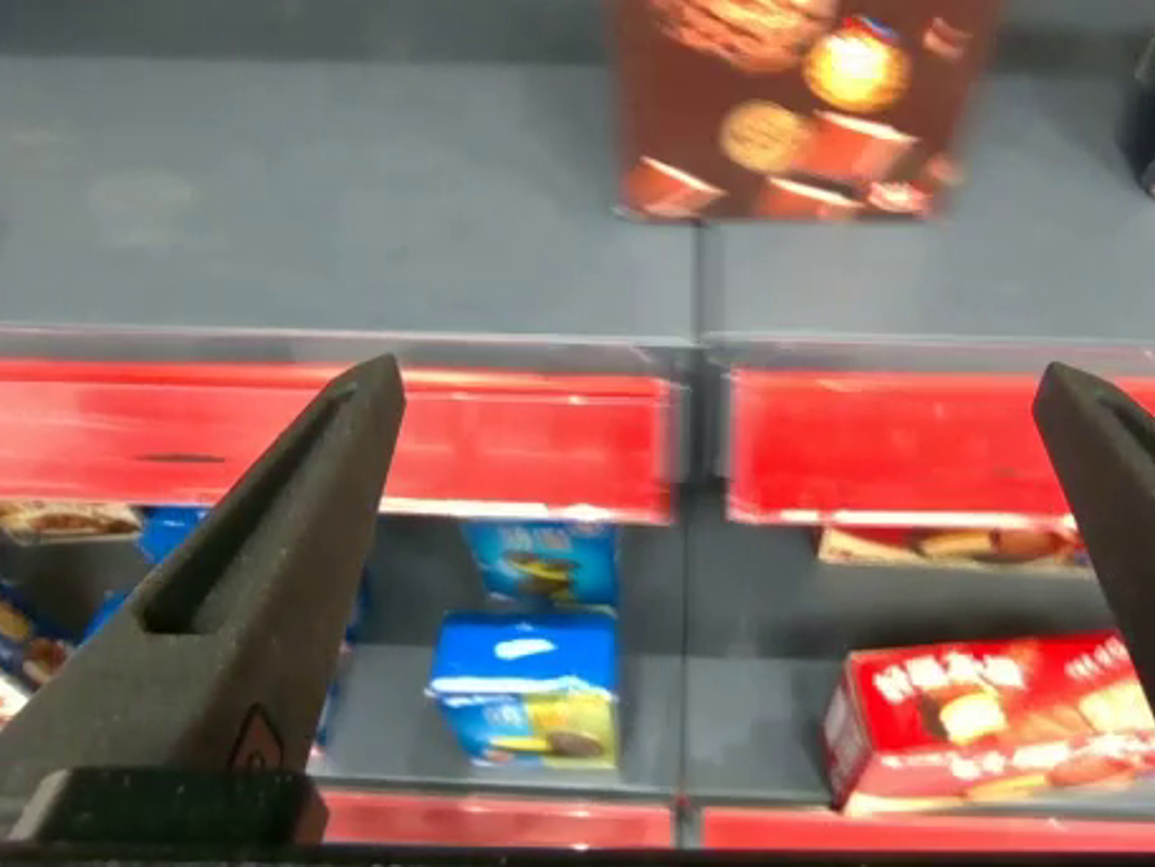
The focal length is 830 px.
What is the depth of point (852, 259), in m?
0.235
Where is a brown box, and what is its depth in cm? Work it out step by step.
Location: (794, 87)
Edge pixels: (617, 88), (971, 88)
Apparent size = 971 - 617 = 354 px
Real size ≈ 9.2 cm
Depth = focal length * real size / apparent size = 830 * 9.2 / 354 = 21.6 cm
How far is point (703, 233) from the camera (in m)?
0.242
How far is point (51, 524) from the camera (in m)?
0.582
